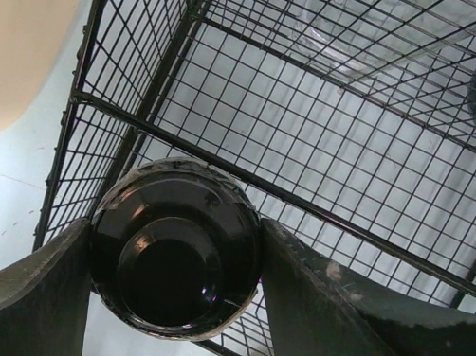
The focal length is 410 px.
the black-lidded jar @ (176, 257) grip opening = 0.053 metres
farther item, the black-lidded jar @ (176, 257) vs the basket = the basket
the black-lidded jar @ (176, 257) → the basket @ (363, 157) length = 0.209 metres
